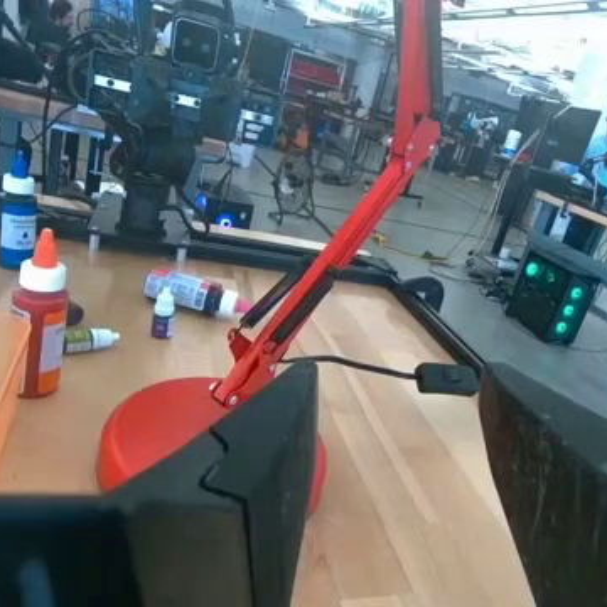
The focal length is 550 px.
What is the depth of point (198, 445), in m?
0.070
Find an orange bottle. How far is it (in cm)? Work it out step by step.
Pixel: (37, 300)
Edges: (39, 236), (39, 395)
Span in the image = 395 − 236 = 159 px
Actual span ≈ 11.0 cm
Distance from the camera = focal length × actual span / span in the image = 550 × 11.0 / 159 = 38.1 cm
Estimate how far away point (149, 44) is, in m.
0.536
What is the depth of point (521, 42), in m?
3.952
